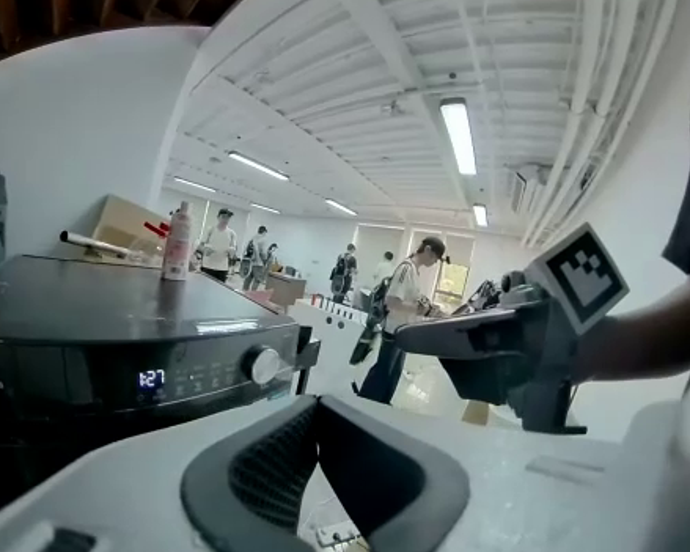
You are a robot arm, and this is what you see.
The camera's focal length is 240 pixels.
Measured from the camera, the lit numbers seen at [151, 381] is 0.7 feet away.
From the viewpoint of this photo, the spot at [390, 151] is 10.2 feet away.
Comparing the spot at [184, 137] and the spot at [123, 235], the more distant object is the spot at [184, 137].
